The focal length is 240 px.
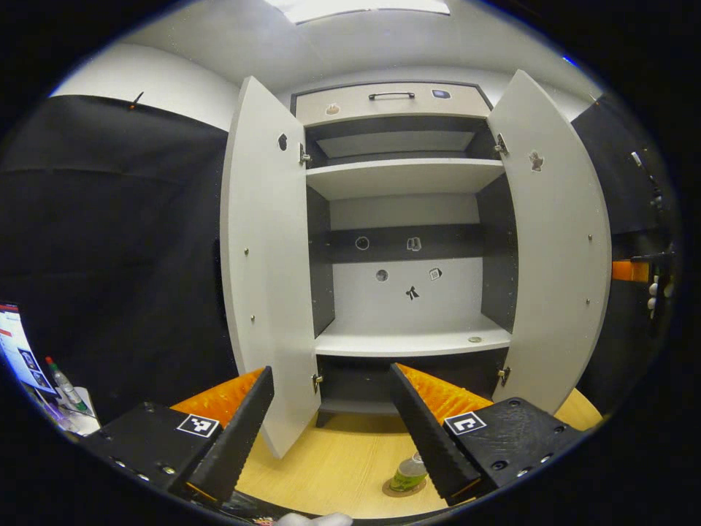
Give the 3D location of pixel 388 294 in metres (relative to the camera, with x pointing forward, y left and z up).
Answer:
(0.746, -0.123, -0.112)

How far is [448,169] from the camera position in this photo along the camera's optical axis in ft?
1.550

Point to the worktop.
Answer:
[339, 467]

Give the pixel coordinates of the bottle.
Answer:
(410,472)

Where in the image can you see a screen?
(14,343)

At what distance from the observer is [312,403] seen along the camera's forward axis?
1.487 ft

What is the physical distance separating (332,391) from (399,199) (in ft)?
2.286

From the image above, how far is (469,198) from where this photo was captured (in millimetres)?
679

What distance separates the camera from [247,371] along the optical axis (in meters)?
0.254

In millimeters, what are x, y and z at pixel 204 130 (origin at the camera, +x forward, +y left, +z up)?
(783, 676, 722)

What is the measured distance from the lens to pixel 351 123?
47.7cm

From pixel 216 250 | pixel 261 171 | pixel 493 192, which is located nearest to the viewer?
pixel 261 171

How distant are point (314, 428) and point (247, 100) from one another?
3.070ft

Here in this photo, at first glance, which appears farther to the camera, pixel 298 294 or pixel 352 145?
pixel 352 145

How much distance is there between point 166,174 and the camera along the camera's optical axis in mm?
667

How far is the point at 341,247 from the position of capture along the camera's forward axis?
2.483 feet

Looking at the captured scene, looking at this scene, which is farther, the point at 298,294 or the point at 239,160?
the point at 298,294

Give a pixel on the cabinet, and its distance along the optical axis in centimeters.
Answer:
(408, 218), 71.7 centimeters

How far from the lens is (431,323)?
2.163ft

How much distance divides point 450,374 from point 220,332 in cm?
98.1

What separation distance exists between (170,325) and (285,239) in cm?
75.9
